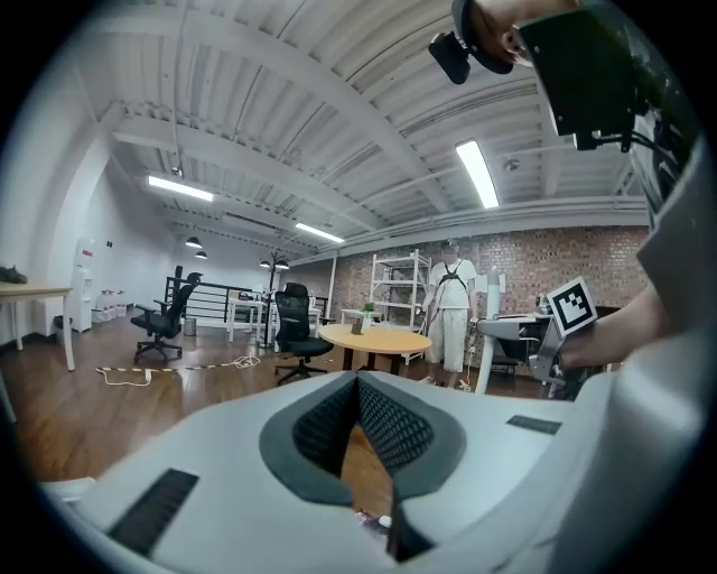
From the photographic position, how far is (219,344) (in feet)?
9.17

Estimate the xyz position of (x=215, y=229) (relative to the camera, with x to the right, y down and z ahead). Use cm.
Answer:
(-587.3, -221.7, 544.8)

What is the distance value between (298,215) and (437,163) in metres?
4.28

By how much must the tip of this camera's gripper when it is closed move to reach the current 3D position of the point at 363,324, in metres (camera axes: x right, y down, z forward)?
(0.030, 0.485, 2.084)

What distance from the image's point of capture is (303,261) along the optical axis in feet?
26.95

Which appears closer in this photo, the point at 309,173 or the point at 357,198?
the point at 309,173

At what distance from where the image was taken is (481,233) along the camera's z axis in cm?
335.8

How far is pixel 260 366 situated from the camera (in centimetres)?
242.2

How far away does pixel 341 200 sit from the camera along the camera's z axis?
3.82 m

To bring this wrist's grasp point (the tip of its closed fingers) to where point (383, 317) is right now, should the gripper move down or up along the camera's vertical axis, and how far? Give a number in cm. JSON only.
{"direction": "down", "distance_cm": 95.3}

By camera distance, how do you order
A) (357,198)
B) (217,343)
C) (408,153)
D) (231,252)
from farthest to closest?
(231,252), (357,198), (217,343), (408,153)

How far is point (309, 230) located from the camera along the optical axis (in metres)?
4.39

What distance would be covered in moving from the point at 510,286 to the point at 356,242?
15.560 ft

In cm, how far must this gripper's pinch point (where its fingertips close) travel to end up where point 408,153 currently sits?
300.4

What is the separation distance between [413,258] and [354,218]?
6.012ft

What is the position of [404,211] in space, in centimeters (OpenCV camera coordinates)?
(122.0, -200.2, 437.1)

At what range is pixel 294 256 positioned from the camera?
8280 millimetres

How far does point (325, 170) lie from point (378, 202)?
1.59 metres

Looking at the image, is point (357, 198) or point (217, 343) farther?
point (357, 198)

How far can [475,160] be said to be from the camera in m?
1.50

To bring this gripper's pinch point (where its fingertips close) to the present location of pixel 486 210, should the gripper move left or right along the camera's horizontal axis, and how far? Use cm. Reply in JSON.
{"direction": "right", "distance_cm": 256.2}

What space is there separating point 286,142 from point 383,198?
249.5 centimetres

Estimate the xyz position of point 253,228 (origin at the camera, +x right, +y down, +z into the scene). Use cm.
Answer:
(-369.8, -193.3, 513.9)

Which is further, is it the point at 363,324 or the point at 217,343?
the point at 217,343

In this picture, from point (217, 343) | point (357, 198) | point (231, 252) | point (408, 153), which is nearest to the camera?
point (408, 153)

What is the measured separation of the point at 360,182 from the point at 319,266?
4.88 metres

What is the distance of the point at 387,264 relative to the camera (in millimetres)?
4495
